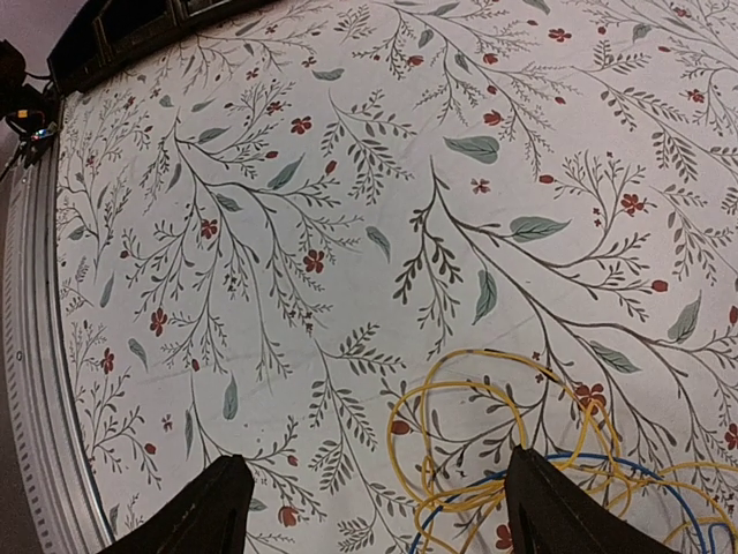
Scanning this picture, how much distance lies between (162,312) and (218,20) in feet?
1.04

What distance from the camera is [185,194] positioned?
0.892 feet

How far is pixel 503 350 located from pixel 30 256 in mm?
479

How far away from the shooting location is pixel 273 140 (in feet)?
0.86

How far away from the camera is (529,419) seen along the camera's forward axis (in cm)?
16.5

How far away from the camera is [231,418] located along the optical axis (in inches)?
8.13

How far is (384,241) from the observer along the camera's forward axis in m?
0.21

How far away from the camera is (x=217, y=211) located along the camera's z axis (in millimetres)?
256

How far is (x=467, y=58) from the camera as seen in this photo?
23.9 cm

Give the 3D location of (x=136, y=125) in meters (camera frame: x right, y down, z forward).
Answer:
(-0.237, -0.151, 0.331)

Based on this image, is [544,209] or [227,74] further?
[227,74]

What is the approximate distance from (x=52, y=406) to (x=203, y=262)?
211 millimetres

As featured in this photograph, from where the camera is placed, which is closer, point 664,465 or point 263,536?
point 664,465

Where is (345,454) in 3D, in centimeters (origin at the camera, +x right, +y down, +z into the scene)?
(-1.3, 9.0, 18.4)

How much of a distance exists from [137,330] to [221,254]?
0.09 metres

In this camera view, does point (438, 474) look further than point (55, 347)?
No

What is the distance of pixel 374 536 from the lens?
0.17 metres

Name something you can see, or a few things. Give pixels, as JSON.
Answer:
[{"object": "blue cable", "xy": [600, 457]}]
